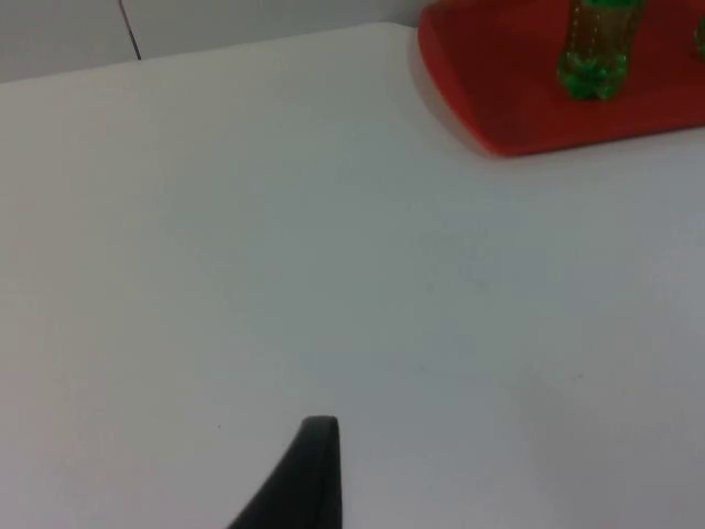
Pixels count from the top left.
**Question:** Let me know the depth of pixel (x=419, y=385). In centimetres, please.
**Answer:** The depth is 45.8 cm.

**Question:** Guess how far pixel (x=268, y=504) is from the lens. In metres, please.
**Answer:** Around 0.087 m.

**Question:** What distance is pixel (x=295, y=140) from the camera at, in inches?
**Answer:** 24.8 in, roughly.

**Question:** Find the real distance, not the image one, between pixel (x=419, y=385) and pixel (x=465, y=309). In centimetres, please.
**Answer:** About 7.4 cm.

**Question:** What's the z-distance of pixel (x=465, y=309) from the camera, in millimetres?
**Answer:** 498 mm.

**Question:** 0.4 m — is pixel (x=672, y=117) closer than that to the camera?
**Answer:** No.

